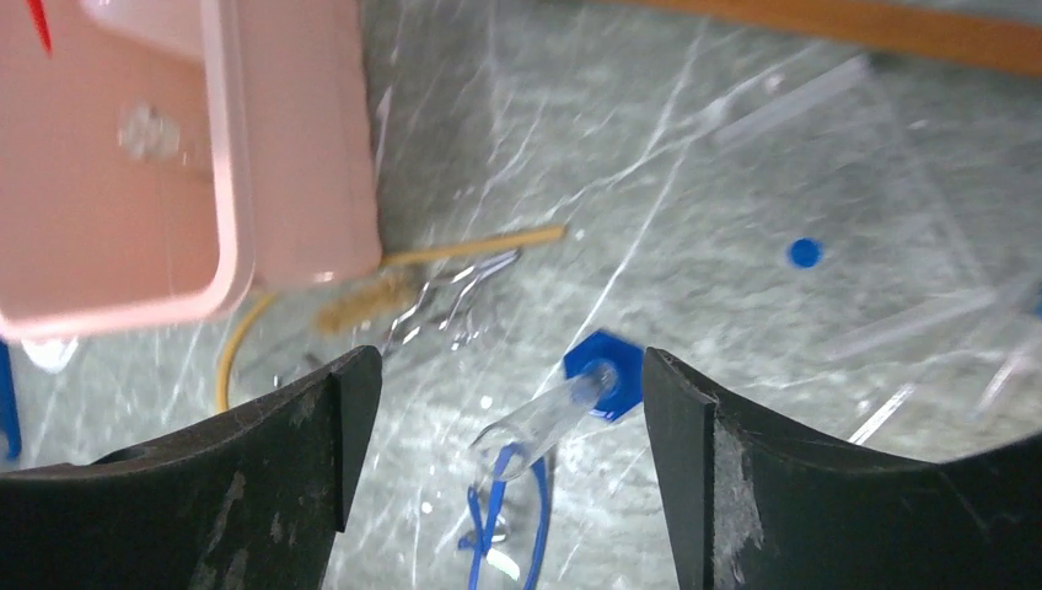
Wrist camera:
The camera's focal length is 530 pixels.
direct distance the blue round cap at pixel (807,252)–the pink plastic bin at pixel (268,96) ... 304 mm
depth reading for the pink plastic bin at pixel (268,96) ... 275 mm
